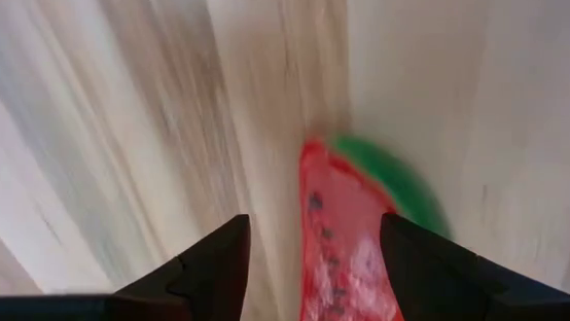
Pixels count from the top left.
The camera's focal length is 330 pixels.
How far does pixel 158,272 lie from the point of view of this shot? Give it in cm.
Roughly 6.7 centimetres.
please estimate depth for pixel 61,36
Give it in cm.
Roughly 11.4 centimetres.
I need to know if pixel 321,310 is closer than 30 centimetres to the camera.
Yes.
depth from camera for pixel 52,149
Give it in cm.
Roughly 13.6 centimetres.
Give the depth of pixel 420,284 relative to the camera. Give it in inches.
Roughly 3.1 inches.
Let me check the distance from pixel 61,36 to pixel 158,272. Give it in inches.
Roughly 3.7 inches.
